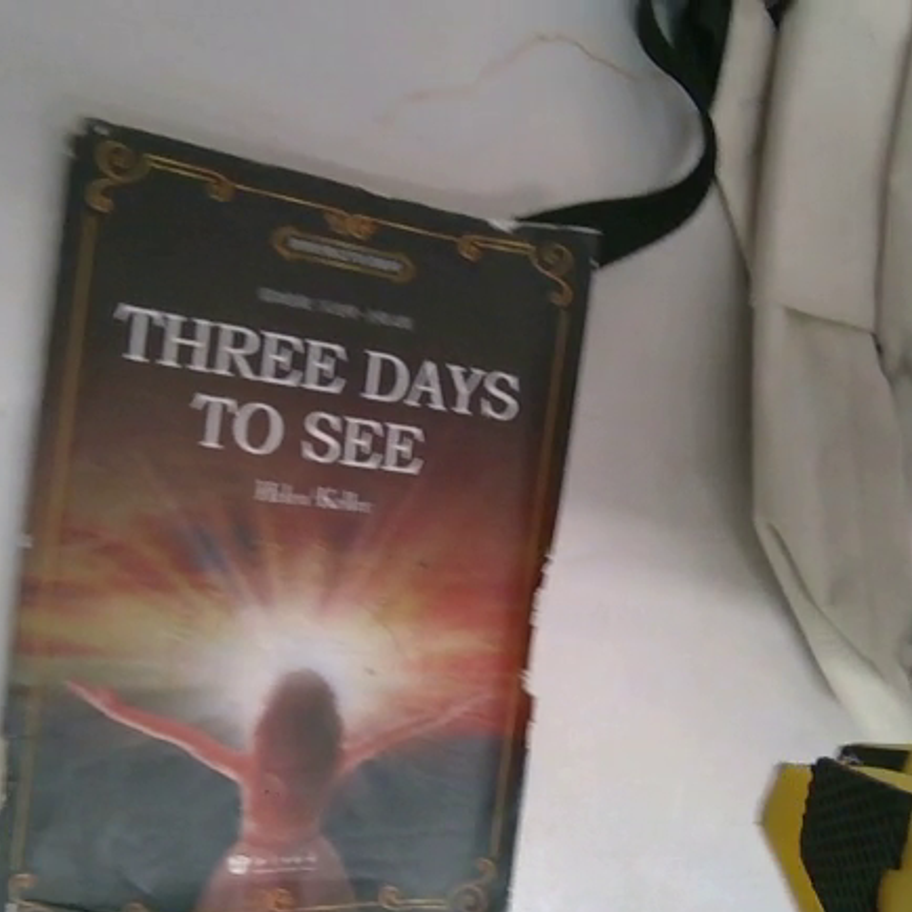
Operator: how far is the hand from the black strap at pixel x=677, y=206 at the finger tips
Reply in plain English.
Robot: About 0.243 m.
